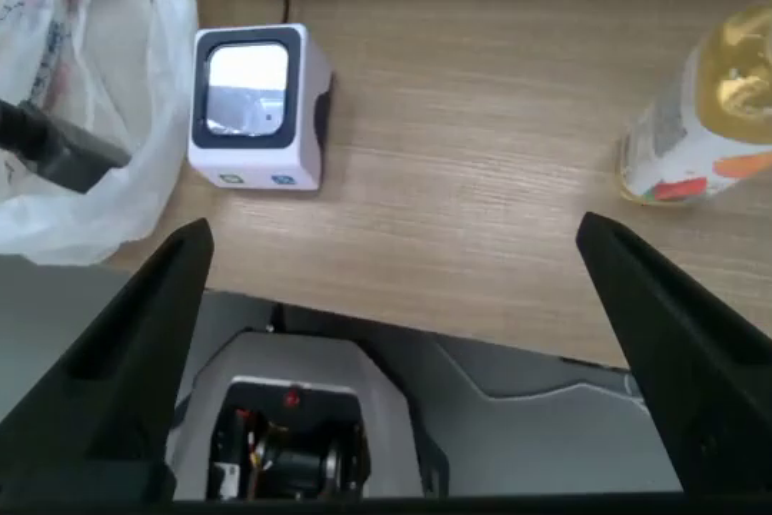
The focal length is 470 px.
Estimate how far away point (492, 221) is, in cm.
35.2
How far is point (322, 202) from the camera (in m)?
0.384
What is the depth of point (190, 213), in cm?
40.6
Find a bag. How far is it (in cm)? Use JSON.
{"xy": [89, 56], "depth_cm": 45.1}
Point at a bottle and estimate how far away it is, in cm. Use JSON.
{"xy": [57, 149], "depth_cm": 33.2}
